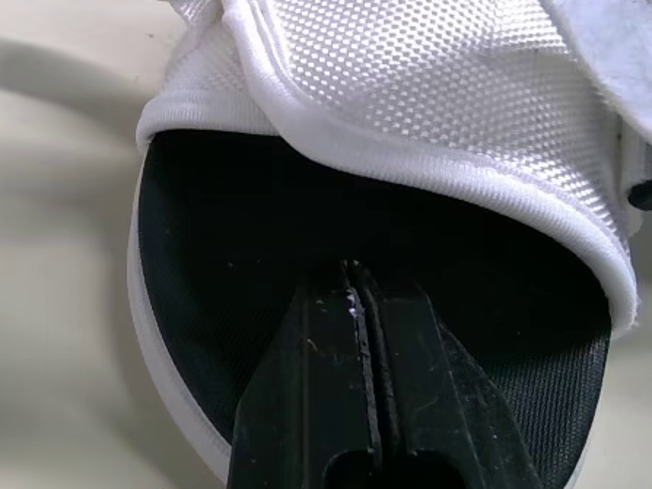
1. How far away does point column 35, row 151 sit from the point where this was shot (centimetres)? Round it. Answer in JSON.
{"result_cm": 12}
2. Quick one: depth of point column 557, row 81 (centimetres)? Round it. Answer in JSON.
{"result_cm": 9}
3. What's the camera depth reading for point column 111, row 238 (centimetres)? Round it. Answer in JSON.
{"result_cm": 11}
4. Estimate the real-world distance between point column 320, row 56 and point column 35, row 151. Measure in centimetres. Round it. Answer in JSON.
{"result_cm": 7}
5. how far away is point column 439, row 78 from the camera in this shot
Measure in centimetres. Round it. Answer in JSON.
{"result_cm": 8}
